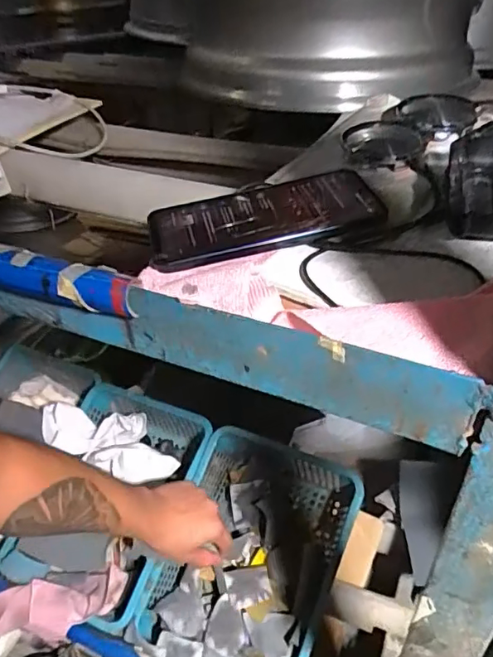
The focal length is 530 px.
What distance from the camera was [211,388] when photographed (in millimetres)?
1144

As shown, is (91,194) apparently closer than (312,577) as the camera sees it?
Yes

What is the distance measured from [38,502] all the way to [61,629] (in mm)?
312

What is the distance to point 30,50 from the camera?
3.858 feet

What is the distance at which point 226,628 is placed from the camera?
25.71 inches

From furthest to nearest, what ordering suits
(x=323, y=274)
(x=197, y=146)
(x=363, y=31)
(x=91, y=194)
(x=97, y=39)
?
(x=97, y=39) → (x=363, y=31) → (x=197, y=146) → (x=91, y=194) → (x=323, y=274)

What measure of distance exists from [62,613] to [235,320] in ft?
1.902

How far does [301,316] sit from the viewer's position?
0.937 ft

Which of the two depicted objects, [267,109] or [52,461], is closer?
[52,461]

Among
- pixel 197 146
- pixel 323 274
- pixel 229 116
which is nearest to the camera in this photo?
pixel 323 274

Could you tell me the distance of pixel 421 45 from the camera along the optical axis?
2.350 feet

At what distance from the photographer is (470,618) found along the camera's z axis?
1.049ft

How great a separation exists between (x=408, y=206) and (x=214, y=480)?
0.518m

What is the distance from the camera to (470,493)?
266 millimetres

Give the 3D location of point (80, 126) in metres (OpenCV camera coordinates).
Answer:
(-0.202, -0.246, 0.647)

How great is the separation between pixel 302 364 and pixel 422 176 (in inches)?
9.21

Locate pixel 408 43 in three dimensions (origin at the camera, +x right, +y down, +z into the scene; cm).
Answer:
(21.4, -37.5, 70.9)

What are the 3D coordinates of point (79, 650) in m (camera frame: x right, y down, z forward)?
(-0.247, 0.478, 0.765)

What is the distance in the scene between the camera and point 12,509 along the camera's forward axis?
0.436 m

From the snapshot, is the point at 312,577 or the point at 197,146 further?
the point at 312,577

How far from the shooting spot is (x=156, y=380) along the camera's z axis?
114.8cm

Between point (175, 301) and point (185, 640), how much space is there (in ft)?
1.740

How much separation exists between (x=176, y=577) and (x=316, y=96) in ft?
2.222
